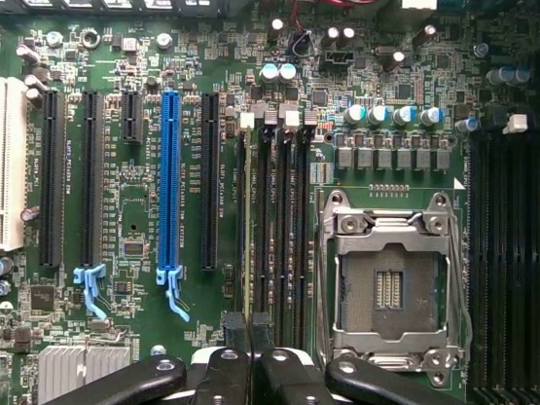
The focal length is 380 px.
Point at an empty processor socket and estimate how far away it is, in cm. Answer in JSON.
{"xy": [388, 286], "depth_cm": 20.2}
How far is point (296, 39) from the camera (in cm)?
19.0
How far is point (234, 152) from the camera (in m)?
0.20
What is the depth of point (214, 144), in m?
0.20
